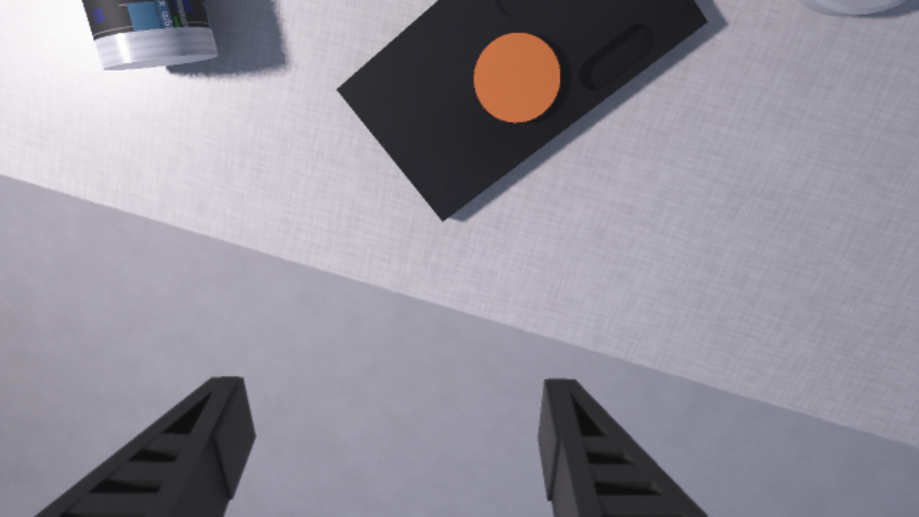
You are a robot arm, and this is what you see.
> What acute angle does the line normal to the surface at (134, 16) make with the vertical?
16°
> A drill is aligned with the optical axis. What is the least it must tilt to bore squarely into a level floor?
18°
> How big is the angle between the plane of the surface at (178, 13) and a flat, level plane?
58°
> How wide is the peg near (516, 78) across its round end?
5.1 cm
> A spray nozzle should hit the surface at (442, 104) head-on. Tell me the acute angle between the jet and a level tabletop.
90°
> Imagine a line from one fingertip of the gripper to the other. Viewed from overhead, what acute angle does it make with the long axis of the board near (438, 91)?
39°
